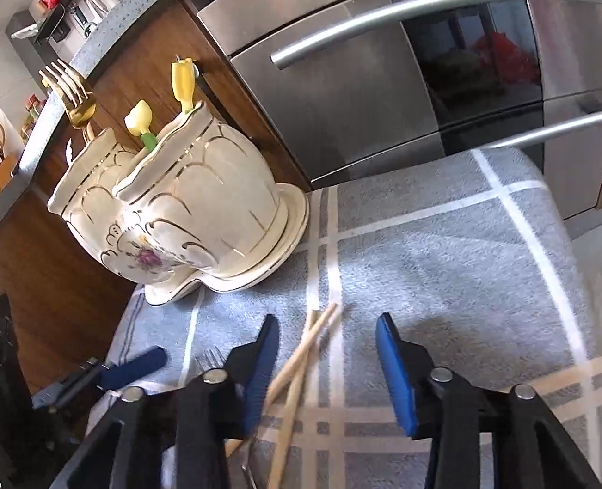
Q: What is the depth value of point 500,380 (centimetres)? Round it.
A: 9 cm
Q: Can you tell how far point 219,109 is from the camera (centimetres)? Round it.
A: 31 cm
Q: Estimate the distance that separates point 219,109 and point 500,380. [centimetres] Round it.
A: 36 cm
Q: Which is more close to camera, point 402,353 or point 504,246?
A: point 402,353
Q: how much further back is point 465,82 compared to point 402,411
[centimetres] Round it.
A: 21 cm
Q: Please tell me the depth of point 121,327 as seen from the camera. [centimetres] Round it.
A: 29 cm
